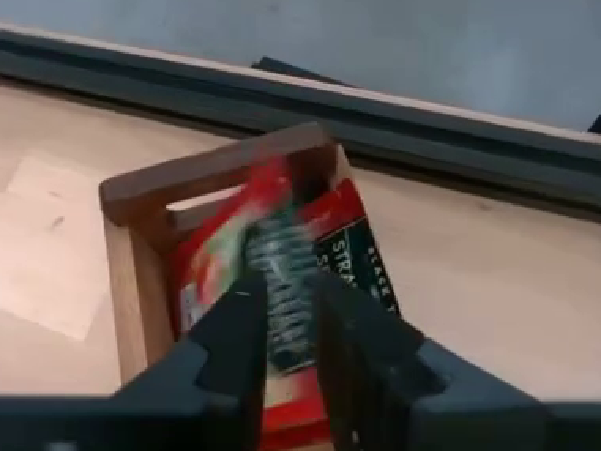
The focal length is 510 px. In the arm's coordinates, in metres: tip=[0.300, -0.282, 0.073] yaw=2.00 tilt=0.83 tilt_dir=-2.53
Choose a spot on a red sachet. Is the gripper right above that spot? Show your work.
Red sachet: pixel (278, 254)
Spot straight below the gripper: (301, 339)
Gap right in the image ≈ -0.006 m
Gap up in the image ≈ 0.024 m
Image right, in the arm's axes = (cos(yaw), sin(yaw)) = (cos(2.00), sin(2.00)) = (-0.416, 0.909)
Image up, in the arm's axes = (-sin(yaw), cos(yaw)) = (-0.909, -0.416)
Move = gap right × image right + gap up × image up = -0.006 × (-0.416, 0.909) + 0.024 × (-0.909, -0.416) = (-0.019, -0.015) m
Goal = tip + move = (0.300, -0.282) + (-0.019, -0.015) = (0.281, -0.297) m
Length of the move = √((-0.019)² + (-0.015)²) = 0.024 m
Lined up (within 0.02 m)? 0.024 ≥ 0.02, so no
